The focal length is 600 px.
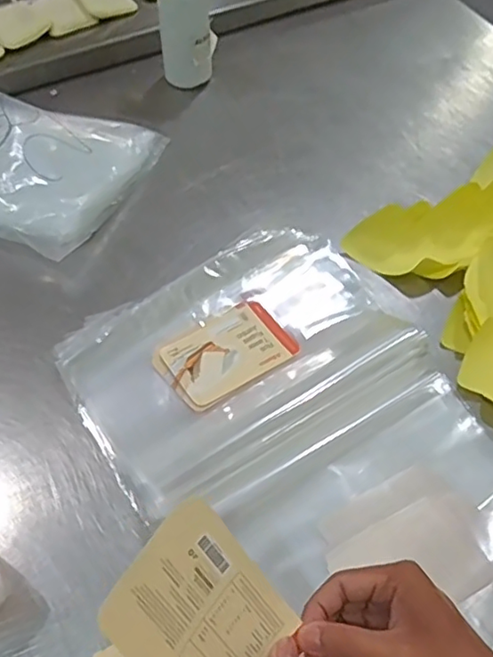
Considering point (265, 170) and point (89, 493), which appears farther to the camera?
point (265, 170)

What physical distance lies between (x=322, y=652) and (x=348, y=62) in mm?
867

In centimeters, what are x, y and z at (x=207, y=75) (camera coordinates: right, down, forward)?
(-5.9, -37.6, 93.3)

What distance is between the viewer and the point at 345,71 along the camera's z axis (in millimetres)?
947

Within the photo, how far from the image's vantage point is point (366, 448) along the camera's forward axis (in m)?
0.576

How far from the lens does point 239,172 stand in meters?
0.818

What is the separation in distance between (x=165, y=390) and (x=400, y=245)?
1.127 ft

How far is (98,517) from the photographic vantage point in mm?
541

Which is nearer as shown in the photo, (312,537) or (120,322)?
(312,537)

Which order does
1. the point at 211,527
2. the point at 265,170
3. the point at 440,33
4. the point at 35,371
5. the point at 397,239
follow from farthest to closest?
the point at 440,33 > the point at 265,170 > the point at 397,239 > the point at 35,371 > the point at 211,527

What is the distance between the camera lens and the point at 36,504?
1.799ft

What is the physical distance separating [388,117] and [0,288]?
583 mm

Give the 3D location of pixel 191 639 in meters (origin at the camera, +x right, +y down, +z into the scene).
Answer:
(-0.029, 0.166, 0.305)

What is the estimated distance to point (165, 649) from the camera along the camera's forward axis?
29.2 centimetres

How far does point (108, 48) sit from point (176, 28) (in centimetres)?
15.4

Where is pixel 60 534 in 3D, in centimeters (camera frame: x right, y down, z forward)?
(-17.0, 19.0, 53.1)

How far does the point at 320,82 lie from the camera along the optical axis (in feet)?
3.044

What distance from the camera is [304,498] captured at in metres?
0.543

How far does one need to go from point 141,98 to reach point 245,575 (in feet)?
2.556

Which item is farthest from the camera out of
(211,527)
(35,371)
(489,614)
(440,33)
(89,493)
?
(440,33)

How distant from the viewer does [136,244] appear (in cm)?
75.8

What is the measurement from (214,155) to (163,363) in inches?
13.84

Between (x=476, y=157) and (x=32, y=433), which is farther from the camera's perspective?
(x=476, y=157)
